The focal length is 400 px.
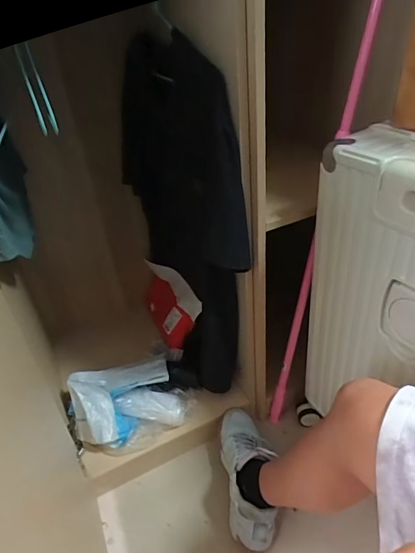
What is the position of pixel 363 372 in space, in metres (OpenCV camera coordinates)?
(0.266, 0.164, 0.681)

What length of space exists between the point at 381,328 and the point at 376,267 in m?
0.10

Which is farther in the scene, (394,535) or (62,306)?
(62,306)

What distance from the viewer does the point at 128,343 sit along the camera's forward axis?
4.337 feet

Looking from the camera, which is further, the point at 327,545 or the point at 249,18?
the point at 327,545

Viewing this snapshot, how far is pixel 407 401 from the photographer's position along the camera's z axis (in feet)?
1.37

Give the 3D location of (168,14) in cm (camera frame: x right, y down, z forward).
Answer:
(-6.7, -44.3, 67.4)

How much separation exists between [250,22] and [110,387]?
0.80m

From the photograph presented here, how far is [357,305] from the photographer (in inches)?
25.92

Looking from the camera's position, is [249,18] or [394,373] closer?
[249,18]

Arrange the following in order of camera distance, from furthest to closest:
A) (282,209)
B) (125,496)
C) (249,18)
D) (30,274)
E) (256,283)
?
(30,274), (125,496), (256,283), (282,209), (249,18)

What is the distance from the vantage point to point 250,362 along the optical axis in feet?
3.01

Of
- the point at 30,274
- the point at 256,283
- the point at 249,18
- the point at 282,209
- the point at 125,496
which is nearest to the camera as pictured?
the point at 249,18

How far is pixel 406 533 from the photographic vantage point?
1.217 ft

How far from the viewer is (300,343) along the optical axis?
88.0cm

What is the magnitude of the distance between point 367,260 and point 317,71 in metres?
0.30

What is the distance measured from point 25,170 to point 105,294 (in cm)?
45.0

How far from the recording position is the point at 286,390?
91.8 cm

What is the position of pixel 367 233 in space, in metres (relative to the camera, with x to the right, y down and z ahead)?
(0.233, -0.063, 0.582)

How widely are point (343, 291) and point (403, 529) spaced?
37.6 cm

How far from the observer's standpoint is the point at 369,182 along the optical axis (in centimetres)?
54.2

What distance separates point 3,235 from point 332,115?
0.66m

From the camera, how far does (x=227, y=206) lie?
0.69 m
